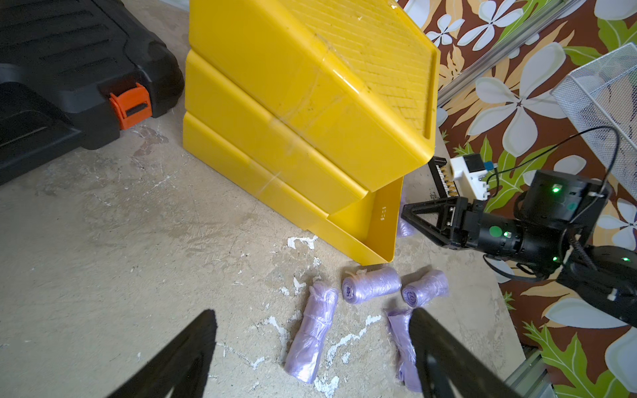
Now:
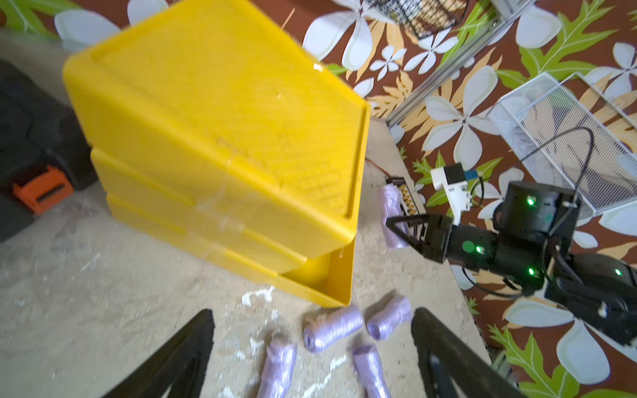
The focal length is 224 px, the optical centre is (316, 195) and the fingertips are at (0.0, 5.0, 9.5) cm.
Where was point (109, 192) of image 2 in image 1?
[187, 111]
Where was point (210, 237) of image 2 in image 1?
[271, 168]
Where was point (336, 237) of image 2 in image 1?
[412, 157]
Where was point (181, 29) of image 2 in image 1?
out of view
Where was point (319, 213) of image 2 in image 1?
[400, 127]
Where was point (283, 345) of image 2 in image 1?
[327, 287]
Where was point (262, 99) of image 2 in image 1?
[345, 16]
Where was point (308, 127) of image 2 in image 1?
[385, 53]
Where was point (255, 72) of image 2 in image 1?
out of view
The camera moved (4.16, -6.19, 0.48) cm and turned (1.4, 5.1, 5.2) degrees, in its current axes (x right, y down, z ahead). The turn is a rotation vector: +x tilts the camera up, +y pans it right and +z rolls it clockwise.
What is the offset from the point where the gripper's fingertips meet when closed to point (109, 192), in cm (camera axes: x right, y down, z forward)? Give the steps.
Match in image 1: (187, 111)
Lens distortion: small
Corrected for the turn = (187, 111) rotated by (-1.4, -5.1, -5.2) degrees = (153, 126)
Shift in y = 126 − 192 = -66 px
Pixels from centre = 126 − 195 = -69 px
Depth = (focal length × move down − pixels from centre × move ahead) ÷ shift = (224 × (-6.19) − (-69) × 0.48) ÷ (-66) = (-1386.56 − (-33.12)) ÷ (-66) = -1353.44 ÷ (-66) = 20.5 cm
Right of the camera = (x − centre x) × depth ÷ focal length = (109 − 316) × 20.5 ÷ 224 = -18.9 cm
Down from the camera = (y − centre y) × depth ÷ focal length = (192 − 195) × 20.5 ÷ 224 = -0.3 cm
From the fingertips = (right, down, depth) − fingertips = (-18.9, -0.3, 20.5) − (0.0, 5.0, 9.5) = (-18.9, -5.3, 11.0) cm
Between the fingers? no
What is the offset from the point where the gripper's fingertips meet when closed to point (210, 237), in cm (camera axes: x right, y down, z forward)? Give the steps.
Match in image 1: (271, 168)
Lens distortion: small
Corrected for the turn = (271, 168) rotated by (-1.4, -5.1, -5.2) degrees = (248, 178)
Shift in y = 178 − 237 = -59 px
Pixels from centre = 178 − 195 = -17 px
Depth = (focal length × move down − pixels from centre × move ahead) ÷ shift = (224 × (-6.19) − (-17) × 0.48) ÷ (-59) = (-1386.56 − (-8.16)) ÷ (-59) = -1378.4 ÷ (-59) = 23.4 cm
Right of the camera ≈ -11.1 cm
Down from the camera ≈ 4.1 cm
From the fingertips = (right, down, depth) − fingertips = (-11.1, 4.1, 23.4) − (0.0, 5.0, 9.5) = (-11.1, -0.9, 13.9) cm
Between the fingers? no
